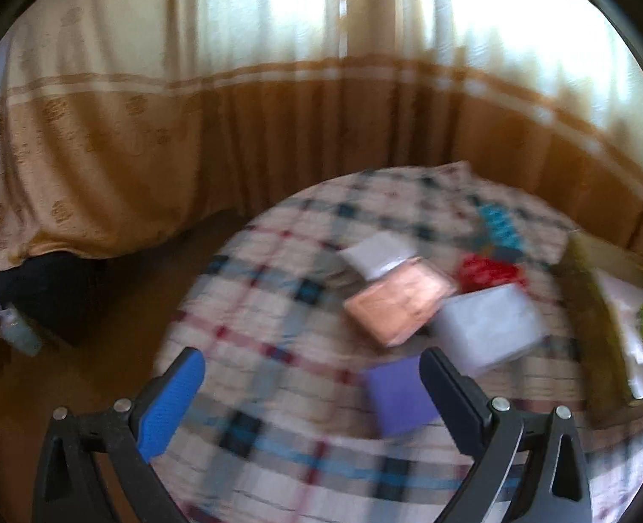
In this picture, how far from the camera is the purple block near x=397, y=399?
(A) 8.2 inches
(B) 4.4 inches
B

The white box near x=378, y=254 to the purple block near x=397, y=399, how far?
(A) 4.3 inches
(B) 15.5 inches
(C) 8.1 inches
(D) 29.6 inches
A

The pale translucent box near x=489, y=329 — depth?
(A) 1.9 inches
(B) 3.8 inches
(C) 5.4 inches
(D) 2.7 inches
C

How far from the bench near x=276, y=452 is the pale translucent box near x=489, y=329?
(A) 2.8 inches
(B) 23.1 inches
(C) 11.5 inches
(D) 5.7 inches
D

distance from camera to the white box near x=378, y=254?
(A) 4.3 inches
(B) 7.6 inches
B

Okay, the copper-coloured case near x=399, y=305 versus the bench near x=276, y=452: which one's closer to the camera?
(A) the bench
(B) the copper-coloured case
A

